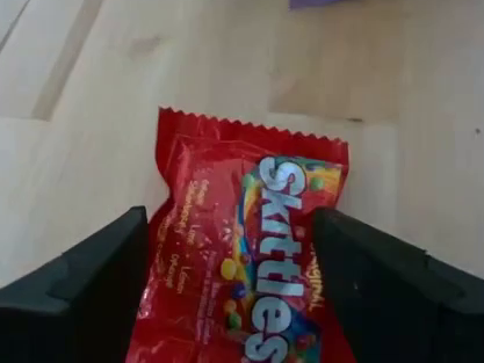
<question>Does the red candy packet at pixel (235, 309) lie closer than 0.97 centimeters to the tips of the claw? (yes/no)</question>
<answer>No</answer>
